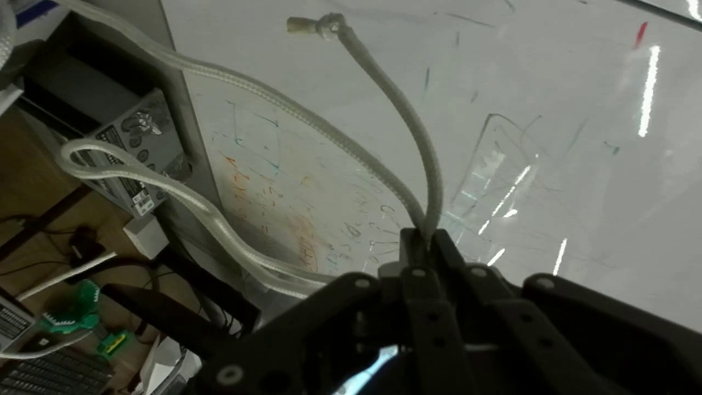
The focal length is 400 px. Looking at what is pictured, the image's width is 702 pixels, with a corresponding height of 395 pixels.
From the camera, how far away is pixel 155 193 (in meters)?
0.75

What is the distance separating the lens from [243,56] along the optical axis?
0.52m

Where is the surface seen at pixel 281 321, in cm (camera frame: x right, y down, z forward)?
(-1.8, 3.1, 10.2)

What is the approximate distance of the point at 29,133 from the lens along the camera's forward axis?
69.9cm

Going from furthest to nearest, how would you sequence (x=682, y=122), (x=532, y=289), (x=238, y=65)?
1. (x=238, y=65)
2. (x=682, y=122)
3. (x=532, y=289)

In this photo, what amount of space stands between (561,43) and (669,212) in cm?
18.6

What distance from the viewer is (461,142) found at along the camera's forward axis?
0.42m

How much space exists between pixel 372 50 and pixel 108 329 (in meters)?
1.18

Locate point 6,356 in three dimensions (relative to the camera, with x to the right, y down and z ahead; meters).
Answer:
(-0.755, 0.342, 0.876)

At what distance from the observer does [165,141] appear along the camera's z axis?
70.2 cm

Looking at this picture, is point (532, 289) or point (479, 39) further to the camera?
point (479, 39)

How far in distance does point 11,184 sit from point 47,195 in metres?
0.08

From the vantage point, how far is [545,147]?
37.7 centimetres

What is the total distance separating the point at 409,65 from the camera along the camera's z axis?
1.287ft

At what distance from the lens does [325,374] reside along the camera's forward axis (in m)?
0.10

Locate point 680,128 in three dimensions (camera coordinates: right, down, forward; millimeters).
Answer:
(251, -54, 308)

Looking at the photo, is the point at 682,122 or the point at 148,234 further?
the point at 148,234

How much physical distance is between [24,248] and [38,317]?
21.2 centimetres

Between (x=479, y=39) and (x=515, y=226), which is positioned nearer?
(x=479, y=39)

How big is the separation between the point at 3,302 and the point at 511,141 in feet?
2.35

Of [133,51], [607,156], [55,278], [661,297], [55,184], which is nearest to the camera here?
[607,156]

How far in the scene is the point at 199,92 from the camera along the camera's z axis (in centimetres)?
63.6

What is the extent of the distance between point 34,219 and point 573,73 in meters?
0.94
